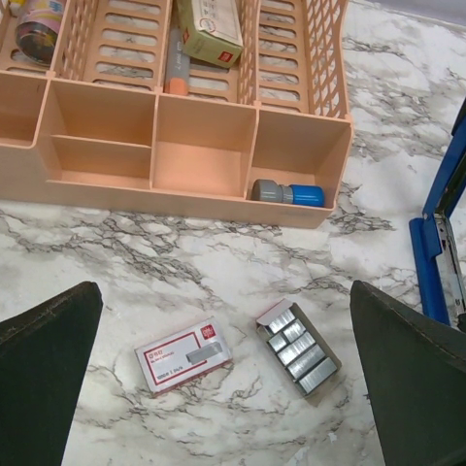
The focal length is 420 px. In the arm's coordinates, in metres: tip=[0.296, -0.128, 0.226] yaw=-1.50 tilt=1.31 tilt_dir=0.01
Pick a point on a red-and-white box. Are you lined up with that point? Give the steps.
Red-and-white box: at (187, 353)
Spot straight below the gripper: (178, 366)
Offset right in the image ≈ 0.007 m
Offset up in the image ≈ 0.010 m
Image right, in the arm's axes = (cos(yaw), sin(yaw)) = (cos(-1.50), sin(-1.50)) = (0.071, -0.997)
Image up, in the arm's axes = (-sin(yaw), cos(yaw)) = (0.997, 0.071)
Move = offset right × image right + offset up × image up = 0.007 × (0.071, -0.997) + 0.010 × (0.997, 0.071) = (0.010, -0.006) m
Goal = tip + move = (0.296, -0.128) + (0.010, -0.006) = (0.306, -0.134) m
Distance to move = √(0.010² + (-0.006)²) = 0.012 m
Lined up (within 0.02 m)? 0.012 < 0.02, so yes
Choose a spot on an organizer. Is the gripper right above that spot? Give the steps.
Organizer: at (130, 154)
Spot straight below the gripper: (178, 366)
Offset right in the image ≈ -0.052 m
Offset up in the image ≈ 0.164 m
Image right, in the arm's axes = (cos(yaw), sin(yaw)) = (cos(-1.50), sin(-1.50)) = (0.071, -0.997)
Image up, in the arm's axes = (-sin(yaw), cos(yaw)) = (0.997, 0.071)
Move = offset right × image right + offset up × image up = -0.052 × (0.071, -0.997) + 0.164 × (0.997, 0.071) = (0.160, 0.063) m
Goal = tip + move = (0.296, -0.128) + (0.160, 0.063) = (0.456, -0.065) m
Distance to move = √(0.160² + 0.063²) = 0.172 m
Lined up (within 0.02 m)? 0.172 ≥ 0.02, so no
